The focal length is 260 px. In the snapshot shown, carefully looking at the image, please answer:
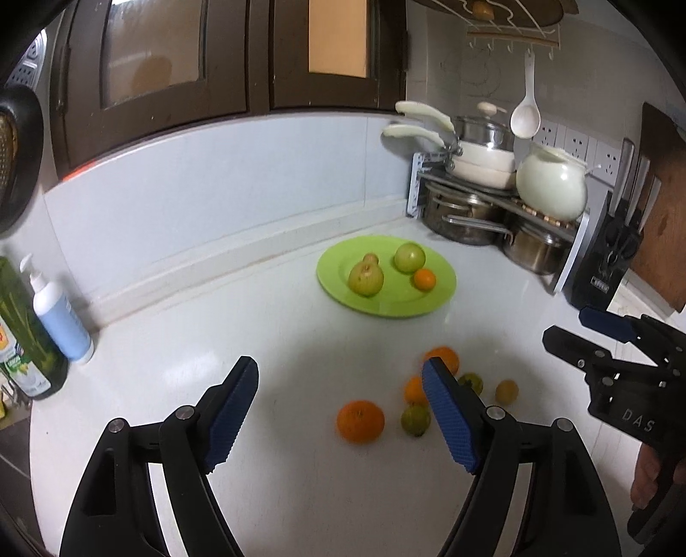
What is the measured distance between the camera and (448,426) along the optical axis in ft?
0.259

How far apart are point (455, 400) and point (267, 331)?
27.9cm

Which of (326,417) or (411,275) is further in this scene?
(411,275)

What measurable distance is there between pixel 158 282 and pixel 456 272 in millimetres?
506

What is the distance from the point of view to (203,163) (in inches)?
12.51

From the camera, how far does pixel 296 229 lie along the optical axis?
1.527 feet

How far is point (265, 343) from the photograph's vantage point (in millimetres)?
308

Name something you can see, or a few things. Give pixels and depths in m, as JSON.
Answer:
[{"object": "smaller orange", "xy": [414, 390], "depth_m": 0.231}]

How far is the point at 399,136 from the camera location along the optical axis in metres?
0.454

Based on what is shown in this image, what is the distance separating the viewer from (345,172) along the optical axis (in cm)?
47.9

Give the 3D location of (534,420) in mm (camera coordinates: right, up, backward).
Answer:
(215, -145, -207)

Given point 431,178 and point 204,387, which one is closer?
point 204,387

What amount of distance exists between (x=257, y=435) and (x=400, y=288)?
28.1 cm

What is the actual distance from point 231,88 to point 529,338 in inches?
24.30

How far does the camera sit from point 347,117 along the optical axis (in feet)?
1.351

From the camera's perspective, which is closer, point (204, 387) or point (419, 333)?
point (204, 387)

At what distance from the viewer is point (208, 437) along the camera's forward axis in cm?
6.2

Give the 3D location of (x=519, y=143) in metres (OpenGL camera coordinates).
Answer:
(0.440, 0.362, -0.460)
